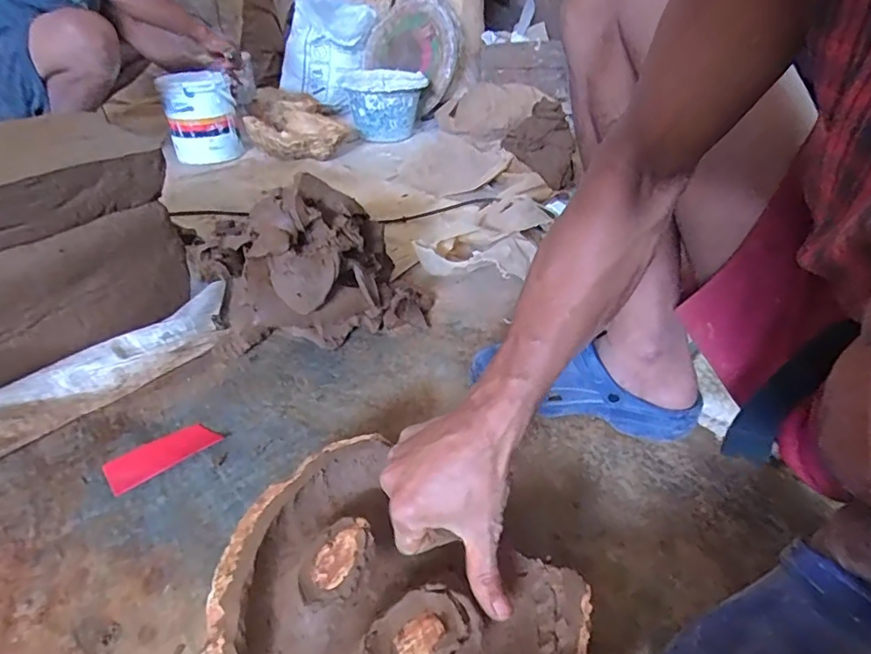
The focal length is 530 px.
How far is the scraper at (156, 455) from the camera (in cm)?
57.3
